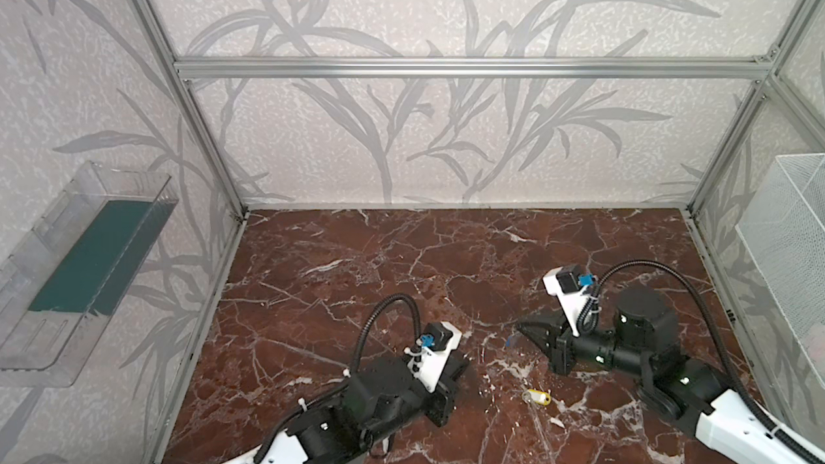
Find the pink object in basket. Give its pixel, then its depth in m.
(822, 340), 0.758 m
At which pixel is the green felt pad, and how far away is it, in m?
(100, 264), 0.645 m
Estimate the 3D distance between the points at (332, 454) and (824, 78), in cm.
102.9
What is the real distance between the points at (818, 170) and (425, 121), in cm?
75.5
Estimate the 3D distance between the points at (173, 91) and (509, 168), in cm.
75.5
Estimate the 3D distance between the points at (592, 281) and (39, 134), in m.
0.790
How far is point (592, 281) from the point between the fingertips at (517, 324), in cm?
15.5
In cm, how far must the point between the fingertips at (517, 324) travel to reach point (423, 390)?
18.1
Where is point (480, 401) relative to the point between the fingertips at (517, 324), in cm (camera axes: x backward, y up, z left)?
-17.0, -17.3, 4.5
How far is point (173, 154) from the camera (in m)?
1.004
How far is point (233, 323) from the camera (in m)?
1.017
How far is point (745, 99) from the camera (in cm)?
103.7
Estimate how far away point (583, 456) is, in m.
0.853
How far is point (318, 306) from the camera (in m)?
1.052
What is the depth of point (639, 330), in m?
0.584
